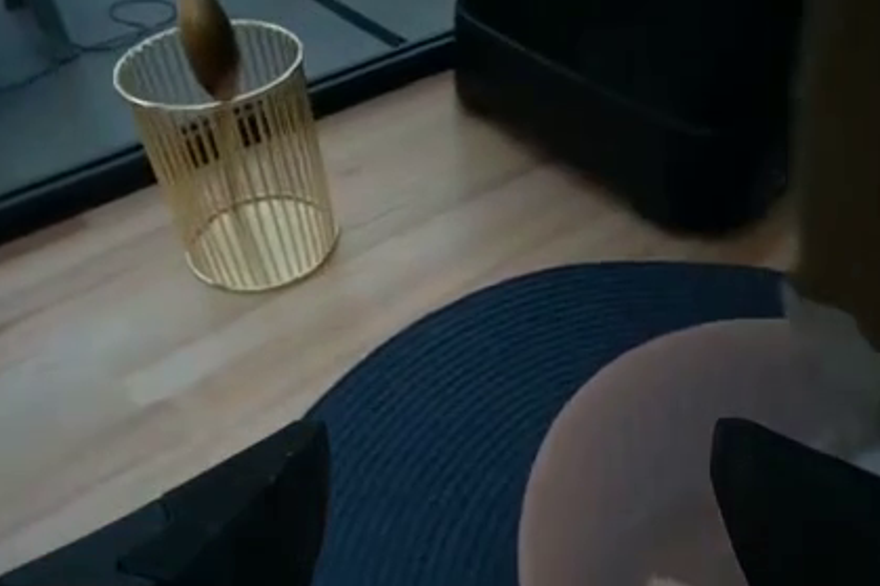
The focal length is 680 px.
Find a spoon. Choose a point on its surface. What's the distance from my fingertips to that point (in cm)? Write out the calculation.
Where the fingertips would meet: pixel (534, 453), depth ≈ 11.0 cm
Spoon: pixel (204, 34), depth ≈ 22.8 cm
Forward = object depth - fingertip depth = 22.8 - 11.0 = 11.8 cm
Right of the fingertips ≈ -10.0 cm
Down from the fingertips ≈ -12.0 cm
Straight-line distance = √(forward² + right² + down²) = √(11.8² + (-10.0)² + (-12.0)²) = 19.6 cm
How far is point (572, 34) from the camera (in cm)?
35.0
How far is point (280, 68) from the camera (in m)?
0.301
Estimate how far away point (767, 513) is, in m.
0.091
